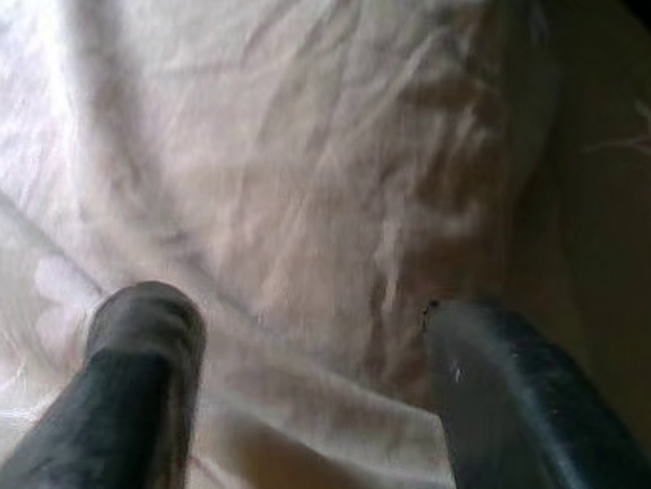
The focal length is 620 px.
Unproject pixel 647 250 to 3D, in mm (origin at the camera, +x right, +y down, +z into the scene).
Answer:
(146, 3, 280)

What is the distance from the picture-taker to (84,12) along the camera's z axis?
0.669 ft

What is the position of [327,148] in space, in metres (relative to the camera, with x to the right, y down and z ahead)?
(0.000, -0.025, 0.163)

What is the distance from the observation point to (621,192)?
291mm

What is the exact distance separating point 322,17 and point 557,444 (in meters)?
0.154

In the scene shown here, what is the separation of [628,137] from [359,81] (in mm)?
190

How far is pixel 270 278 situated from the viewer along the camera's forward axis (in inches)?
5.70

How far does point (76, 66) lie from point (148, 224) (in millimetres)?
70

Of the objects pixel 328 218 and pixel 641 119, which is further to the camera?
pixel 641 119

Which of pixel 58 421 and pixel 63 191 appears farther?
pixel 63 191

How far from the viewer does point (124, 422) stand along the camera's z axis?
6.1 centimetres

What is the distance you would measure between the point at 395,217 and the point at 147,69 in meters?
0.091

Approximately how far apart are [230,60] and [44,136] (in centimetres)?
6.1

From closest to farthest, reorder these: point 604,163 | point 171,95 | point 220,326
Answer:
point 220,326 → point 171,95 → point 604,163

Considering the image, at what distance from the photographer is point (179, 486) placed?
0.228ft

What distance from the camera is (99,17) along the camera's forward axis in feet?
0.660

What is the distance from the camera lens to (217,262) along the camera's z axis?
149 mm

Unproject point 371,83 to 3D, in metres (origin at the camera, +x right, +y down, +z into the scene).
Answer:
(0.012, -0.045, 0.173)

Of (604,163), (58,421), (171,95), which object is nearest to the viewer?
(58,421)

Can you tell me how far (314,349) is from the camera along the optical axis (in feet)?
0.438

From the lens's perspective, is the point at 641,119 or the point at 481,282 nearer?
the point at 481,282

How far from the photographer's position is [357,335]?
0.136m

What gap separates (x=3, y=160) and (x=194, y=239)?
2.90 inches
